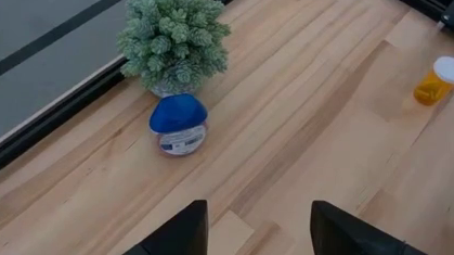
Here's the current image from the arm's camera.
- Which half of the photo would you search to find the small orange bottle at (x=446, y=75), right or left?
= right
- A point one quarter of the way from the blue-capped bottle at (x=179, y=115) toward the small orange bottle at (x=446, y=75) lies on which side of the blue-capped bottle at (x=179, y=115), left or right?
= right
